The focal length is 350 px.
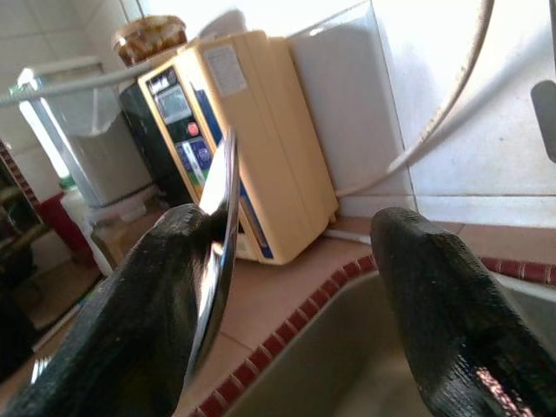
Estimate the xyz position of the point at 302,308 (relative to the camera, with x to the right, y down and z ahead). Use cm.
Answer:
(2.7, 11.9, 38.6)

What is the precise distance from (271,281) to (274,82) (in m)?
0.255

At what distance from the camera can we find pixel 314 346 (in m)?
0.379

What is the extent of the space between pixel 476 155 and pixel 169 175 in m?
0.410

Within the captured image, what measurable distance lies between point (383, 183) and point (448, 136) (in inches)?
4.40

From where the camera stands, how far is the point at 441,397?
0.062 m

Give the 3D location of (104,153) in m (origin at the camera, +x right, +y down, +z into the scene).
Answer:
(-0.267, -0.074, 0.527)

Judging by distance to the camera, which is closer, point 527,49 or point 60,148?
point 527,49

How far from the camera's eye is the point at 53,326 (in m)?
0.548

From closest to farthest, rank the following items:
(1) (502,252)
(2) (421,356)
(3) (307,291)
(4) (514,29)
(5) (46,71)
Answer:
(2) (421,356) < (4) (514,29) < (1) (502,252) < (3) (307,291) < (5) (46,71)

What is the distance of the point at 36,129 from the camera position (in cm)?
56.1

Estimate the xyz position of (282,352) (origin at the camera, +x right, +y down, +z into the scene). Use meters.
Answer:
(0.004, 0.153, 0.351)

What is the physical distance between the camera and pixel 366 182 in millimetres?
494

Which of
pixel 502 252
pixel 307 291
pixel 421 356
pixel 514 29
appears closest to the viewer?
pixel 421 356

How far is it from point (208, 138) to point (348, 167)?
21.0cm

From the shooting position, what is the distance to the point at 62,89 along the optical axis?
0.465m

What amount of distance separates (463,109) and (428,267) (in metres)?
0.357

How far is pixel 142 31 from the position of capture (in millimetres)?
491

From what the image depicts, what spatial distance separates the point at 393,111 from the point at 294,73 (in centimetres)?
14.6

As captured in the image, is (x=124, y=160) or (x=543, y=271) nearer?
(x=543, y=271)

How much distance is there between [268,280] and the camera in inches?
18.26

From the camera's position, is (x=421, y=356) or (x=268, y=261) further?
(x=268, y=261)

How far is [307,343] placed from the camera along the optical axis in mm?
372
